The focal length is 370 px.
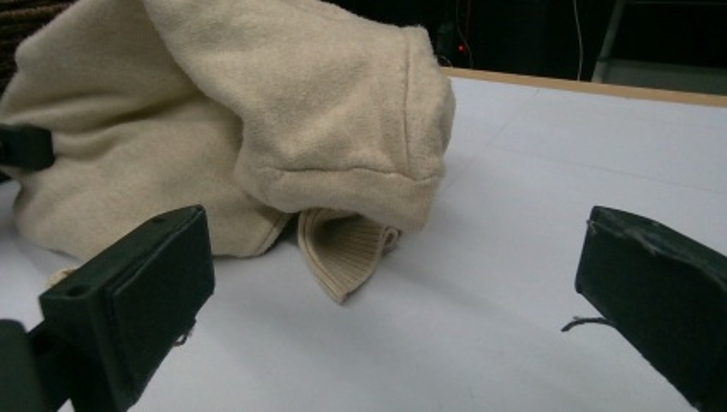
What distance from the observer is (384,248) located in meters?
0.199

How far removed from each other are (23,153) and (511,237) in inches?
10.54

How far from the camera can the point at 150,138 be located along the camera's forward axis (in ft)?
0.643

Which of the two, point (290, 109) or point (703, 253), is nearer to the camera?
point (703, 253)

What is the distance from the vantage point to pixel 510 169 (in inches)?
10.11

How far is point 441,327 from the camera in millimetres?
159

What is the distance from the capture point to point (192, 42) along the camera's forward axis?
0.158 m

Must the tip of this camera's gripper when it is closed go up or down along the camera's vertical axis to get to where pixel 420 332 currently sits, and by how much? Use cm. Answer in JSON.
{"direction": "down", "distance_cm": 4.7}

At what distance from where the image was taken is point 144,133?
0.645 feet

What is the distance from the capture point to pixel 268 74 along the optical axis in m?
0.153

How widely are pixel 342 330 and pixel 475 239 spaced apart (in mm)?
89

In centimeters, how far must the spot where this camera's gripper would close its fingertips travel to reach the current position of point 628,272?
5.9

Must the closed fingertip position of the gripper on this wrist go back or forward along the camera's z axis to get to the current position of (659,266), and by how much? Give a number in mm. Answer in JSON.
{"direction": "back", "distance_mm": 44}

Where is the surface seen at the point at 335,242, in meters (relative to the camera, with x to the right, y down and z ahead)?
(-0.015, 0.020, 0.204)

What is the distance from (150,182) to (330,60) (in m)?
0.114

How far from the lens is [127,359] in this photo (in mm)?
60

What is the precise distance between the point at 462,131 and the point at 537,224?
0.432 feet

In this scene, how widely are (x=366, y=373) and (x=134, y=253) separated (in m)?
0.106

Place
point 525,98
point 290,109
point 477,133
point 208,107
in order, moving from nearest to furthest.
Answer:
point 290,109 → point 208,107 → point 477,133 → point 525,98

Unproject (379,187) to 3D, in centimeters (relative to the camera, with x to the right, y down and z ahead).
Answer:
(0.7, -0.7, 15.2)

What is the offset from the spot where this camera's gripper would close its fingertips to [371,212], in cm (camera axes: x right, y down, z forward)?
(-0.5, -0.4, 4.6)

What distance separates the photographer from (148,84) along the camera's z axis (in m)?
0.189

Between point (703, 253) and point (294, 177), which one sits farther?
point (294, 177)

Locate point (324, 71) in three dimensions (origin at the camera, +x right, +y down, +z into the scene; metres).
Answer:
(-0.016, -0.055, 0.153)

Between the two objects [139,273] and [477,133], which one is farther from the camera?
[477,133]

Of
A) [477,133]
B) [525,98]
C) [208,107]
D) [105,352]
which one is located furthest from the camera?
[525,98]

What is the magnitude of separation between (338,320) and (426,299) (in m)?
0.041
